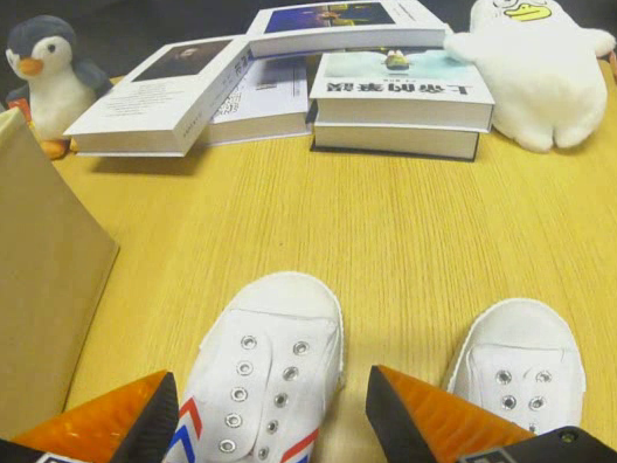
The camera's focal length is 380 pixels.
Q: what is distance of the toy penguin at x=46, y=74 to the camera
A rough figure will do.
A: 37 cm
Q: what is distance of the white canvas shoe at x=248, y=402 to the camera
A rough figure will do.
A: 17 cm
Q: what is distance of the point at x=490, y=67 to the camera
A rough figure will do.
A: 32 cm
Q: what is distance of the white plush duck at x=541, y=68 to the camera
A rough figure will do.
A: 28 cm
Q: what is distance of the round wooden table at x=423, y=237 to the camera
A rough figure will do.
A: 30 cm
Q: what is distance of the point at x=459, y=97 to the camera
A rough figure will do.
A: 30 cm
